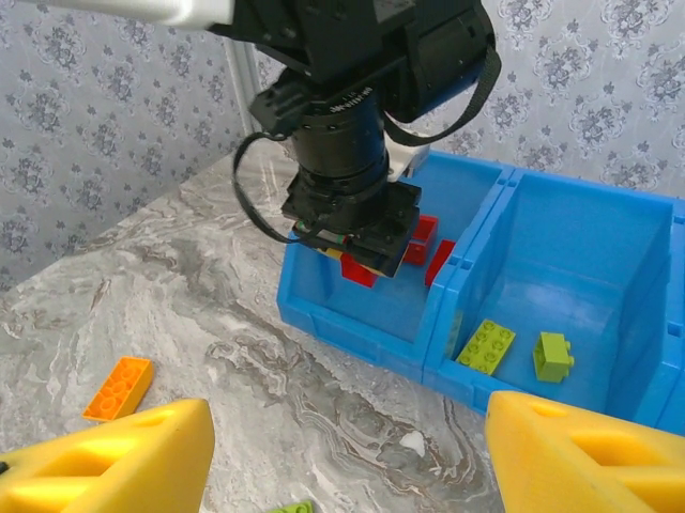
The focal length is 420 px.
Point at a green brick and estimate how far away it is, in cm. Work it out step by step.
Pixel: (490, 341)
Edges: (471, 337), (502, 357)
Size in pixels = √((502 - 471)² + (357 - 337)²) = 37 px
Real size ≈ 3.2 cm
Depth = focal length × real size / size in pixels = 420 × 3.2 / 37 = 36.3 cm
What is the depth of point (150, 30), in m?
0.630
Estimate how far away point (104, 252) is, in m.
0.570
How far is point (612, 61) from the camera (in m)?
0.486
